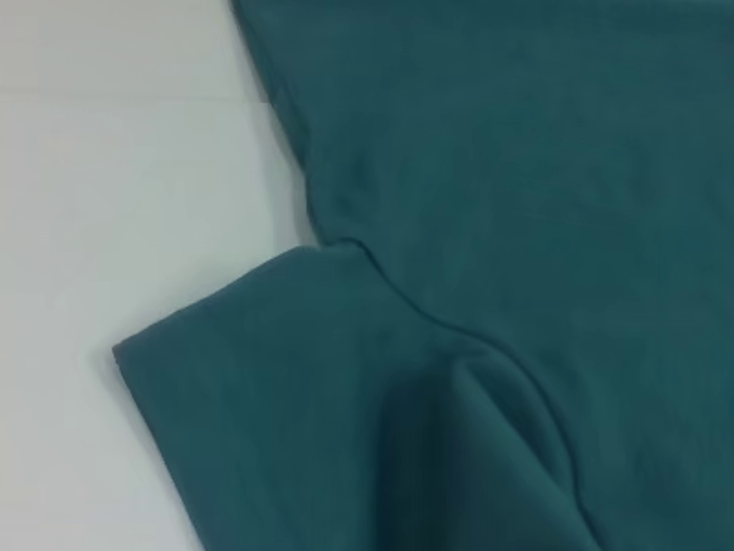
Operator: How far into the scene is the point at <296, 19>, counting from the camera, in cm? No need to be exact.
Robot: ~42 centimeters
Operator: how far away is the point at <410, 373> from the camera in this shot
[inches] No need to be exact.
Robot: ~12 inches
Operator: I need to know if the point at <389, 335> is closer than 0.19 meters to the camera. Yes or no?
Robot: no
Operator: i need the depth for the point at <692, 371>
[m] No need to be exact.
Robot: ~0.33 meters
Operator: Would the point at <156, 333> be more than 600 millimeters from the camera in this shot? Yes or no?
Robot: no
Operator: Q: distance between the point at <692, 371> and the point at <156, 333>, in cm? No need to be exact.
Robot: ~16 centimeters
